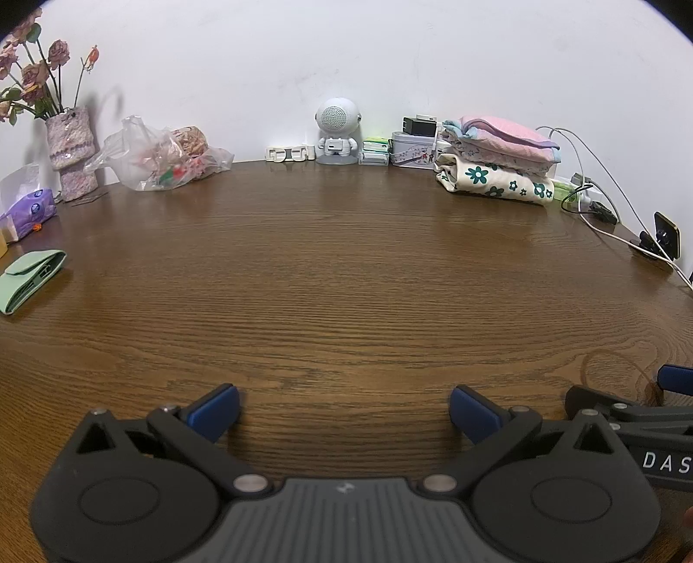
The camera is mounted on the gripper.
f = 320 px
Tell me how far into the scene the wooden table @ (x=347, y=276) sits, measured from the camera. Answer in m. About 0.248 m from the camera.
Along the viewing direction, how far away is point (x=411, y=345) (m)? Around 0.191 m.
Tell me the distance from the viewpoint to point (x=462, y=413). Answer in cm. Depth: 12.6 cm.
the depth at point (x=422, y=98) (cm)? It's about 52.9 cm away.
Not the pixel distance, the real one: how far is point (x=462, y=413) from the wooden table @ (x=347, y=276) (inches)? Straight line: 5.9 in.
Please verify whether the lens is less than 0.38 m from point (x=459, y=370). yes
